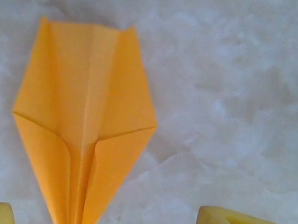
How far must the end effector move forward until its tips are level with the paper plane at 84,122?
14.8 centimeters
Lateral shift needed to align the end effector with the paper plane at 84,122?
1.6 centimeters left
